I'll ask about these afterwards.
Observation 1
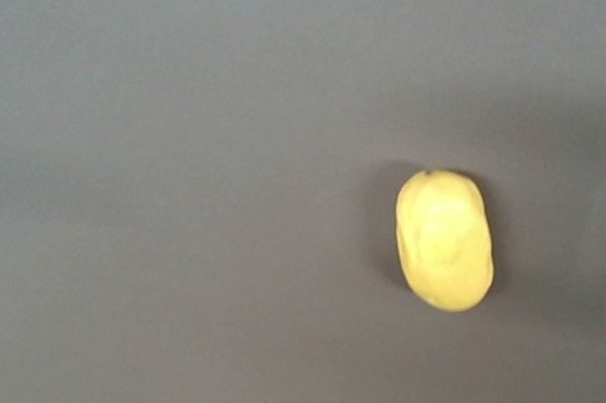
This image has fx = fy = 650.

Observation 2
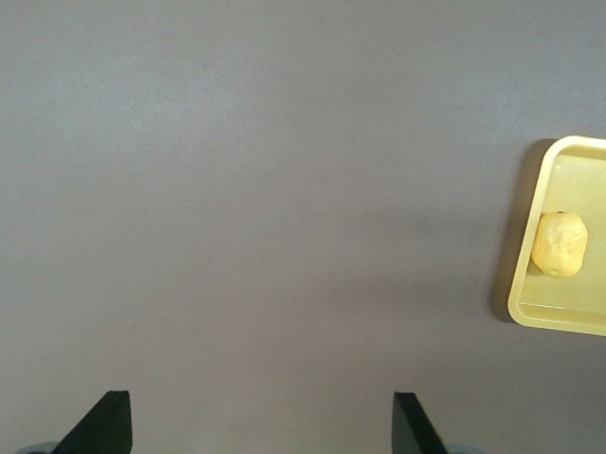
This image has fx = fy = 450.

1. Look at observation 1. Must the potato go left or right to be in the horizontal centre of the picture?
left
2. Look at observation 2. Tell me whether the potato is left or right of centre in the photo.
right
